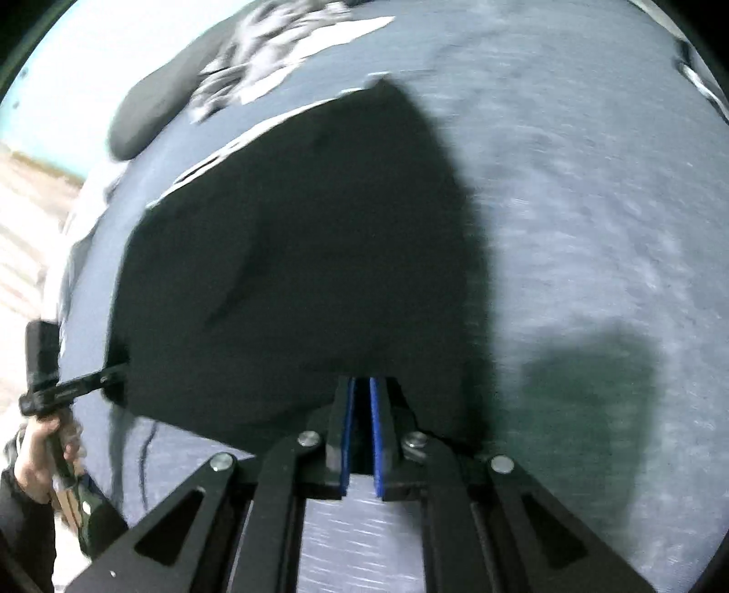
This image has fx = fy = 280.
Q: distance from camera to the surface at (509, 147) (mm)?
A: 132
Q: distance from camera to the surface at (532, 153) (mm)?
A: 124
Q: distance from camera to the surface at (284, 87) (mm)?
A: 300
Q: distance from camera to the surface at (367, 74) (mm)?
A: 221
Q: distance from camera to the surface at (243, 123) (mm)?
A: 306
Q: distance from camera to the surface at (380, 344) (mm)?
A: 126
